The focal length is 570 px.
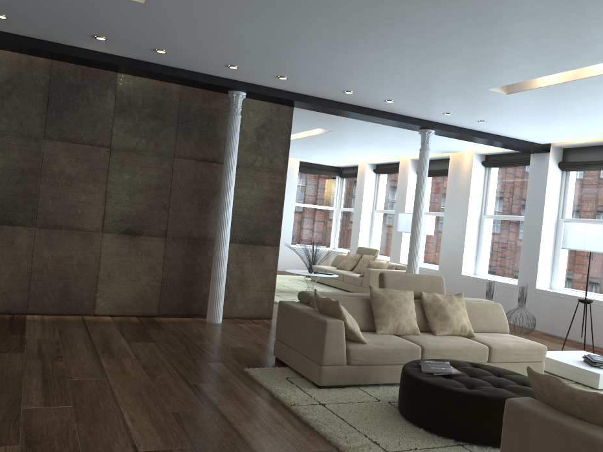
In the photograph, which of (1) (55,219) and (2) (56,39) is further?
(1) (55,219)

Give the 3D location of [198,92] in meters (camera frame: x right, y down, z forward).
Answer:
(-1.29, -1.68, 7.22)

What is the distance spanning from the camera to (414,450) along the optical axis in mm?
3574

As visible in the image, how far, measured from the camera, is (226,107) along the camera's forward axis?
24.2 ft

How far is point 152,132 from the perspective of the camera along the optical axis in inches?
276

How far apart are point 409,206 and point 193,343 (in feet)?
25.9

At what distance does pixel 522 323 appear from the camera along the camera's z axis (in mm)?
9457

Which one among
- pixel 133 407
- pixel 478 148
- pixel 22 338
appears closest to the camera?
pixel 133 407

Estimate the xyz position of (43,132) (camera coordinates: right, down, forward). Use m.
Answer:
(-2.91, -1.05, 6.49)

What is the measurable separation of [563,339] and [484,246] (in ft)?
8.60

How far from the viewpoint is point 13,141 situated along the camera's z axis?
6377 mm

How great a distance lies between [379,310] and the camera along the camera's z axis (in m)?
5.44

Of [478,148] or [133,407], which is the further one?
[478,148]

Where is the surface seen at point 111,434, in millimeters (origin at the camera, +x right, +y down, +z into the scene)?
(-1124, 1234, 3410)

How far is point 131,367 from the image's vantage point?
4.84 metres

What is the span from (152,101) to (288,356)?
364 cm

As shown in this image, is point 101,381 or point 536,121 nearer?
point 101,381

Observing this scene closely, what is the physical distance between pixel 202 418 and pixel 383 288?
251 cm

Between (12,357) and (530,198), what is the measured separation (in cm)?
798

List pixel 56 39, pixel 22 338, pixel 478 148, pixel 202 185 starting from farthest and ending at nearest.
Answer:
pixel 478 148 > pixel 202 185 > pixel 56 39 > pixel 22 338

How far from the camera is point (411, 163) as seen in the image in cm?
1274

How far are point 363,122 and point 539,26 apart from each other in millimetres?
4702

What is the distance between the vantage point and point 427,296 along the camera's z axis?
583 cm
